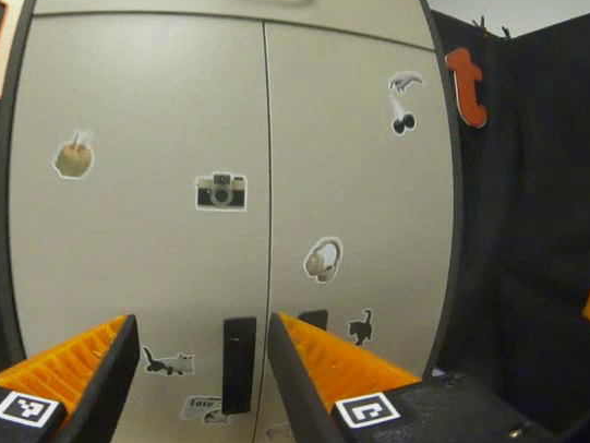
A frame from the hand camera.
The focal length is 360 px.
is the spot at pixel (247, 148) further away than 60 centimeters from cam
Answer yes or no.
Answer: No
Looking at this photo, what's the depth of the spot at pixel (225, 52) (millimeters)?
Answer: Its depth is about 279 millimeters.
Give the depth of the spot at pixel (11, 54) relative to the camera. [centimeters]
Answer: Roughly 20.2 centimeters.
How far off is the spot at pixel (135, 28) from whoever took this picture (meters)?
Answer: Approximately 0.247 meters.
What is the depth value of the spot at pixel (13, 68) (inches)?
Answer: Roughly 8.0 inches.
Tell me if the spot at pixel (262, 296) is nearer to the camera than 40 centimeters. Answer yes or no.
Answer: Yes
